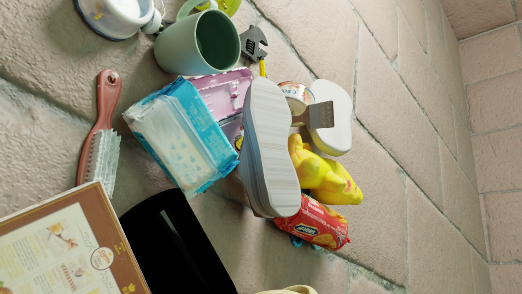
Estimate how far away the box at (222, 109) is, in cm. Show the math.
Edge pixels: (186, 77), (233, 145)
Physical size across the view ≈ 13.2 cm
Apparent size = √((233 - 186)² + (145 - 77)²) = 83 px
Focal length ≈ 370 px
Depth = focal length · physical size / apparent size = 370 · 13.2 / 83 = 58.8 cm
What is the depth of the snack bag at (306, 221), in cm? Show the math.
Edge pixels: (273, 217), (338, 249)
Physical size across the view ≈ 13.1 cm
Apparent size = √((338 - 273)² + (249 - 217)²) = 72 px
Depth = focal length · physical size / apparent size = 370 · 13.1 / 72 = 67.3 cm
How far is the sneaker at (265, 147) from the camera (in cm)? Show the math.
Edge pixels: (257, 76), (275, 217)
Physical size across the view ≈ 22.7 cm
Apparent size = √((275 - 257)² + (217 - 76)²) = 142 px
Depth = focal length · physical size / apparent size = 370 · 22.7 / 142 = 59.1 cm
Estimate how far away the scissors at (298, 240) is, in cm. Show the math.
Edge pixels: (304, 189), (314, 249)
Physical size across the view ≈ 12.1 cm
Apparent size = √((314 - 304)² + (249 - 189)²) = 61 px
Depth = focal length · physical size / apparent size = 370 · 12.1 / 61 = 73.4 cm
